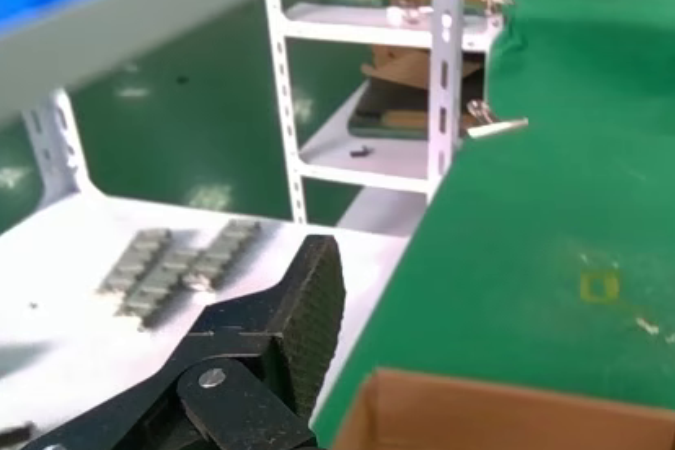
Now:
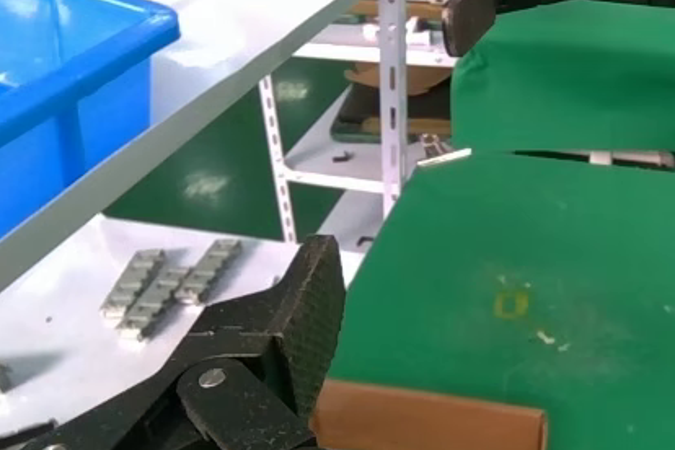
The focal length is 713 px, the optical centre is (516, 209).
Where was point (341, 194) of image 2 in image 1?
[359, 191]
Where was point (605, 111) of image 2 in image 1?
[655, 96]
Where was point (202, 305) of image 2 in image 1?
[211, 296]
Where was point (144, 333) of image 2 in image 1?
[146, 322]
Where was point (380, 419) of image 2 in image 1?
[459, 423]
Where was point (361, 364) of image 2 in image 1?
[422, 354]
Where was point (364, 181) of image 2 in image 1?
[385, 177]
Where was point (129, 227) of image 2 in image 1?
[128, 205]
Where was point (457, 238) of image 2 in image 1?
[524, 211]
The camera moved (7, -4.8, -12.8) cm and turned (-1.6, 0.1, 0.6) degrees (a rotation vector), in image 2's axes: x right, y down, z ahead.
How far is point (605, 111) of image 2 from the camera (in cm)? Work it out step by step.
Same point in image 1: (655, 96)
Lens distortion: small
Without the rotation = (655, 96) rotated by (1.6, -0.1, -0.6) degrees = (653, 74)
Disparity in x = 653 - 605 = 48 px
Pixels from centre = 653 - 516 = 137 px
Depth = (focal length * move right - pixels from centre * move ahead) / disparity = (713 * 7 - 137 * (-12.8)) / 48 = (4991 - (-1753.6)) / 48 = 6744.6 / 48 = 140.5 cm
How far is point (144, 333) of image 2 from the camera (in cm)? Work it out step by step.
Same point in image 1: (146, 322)
Lens distortion: small
Without the rotation = (146, 322) rotated by (1.6, -0.1, -0.6) degrees = (147, 306)
Disparity in y = 306 - 333 = -27 px
Pixels from centre = 306 - 209 = 97 px
Depth = (focal length * move down - pixels from centre * move ahead) / disparity = (713 * (-4.8) - 97 * (-12.8)) / (-27) = (-3422.4 - (-1241.6)) / (-27) = -2180.8 / (-27) = 80.8 cm
